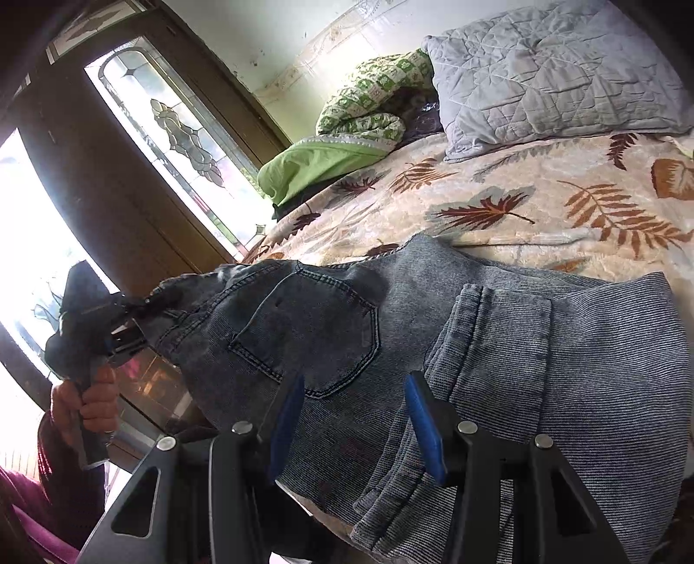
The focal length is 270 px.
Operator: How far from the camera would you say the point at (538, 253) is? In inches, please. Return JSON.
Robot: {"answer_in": 7.5}
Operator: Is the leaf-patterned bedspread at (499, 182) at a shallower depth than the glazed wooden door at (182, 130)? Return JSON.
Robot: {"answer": true}
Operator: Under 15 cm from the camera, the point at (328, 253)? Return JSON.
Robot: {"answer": false}
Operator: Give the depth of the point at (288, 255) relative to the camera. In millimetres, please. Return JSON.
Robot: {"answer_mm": 518}
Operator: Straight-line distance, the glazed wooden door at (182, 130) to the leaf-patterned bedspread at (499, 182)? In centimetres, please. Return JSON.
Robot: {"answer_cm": 118.2}
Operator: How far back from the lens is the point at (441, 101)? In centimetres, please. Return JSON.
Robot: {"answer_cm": 40.3}
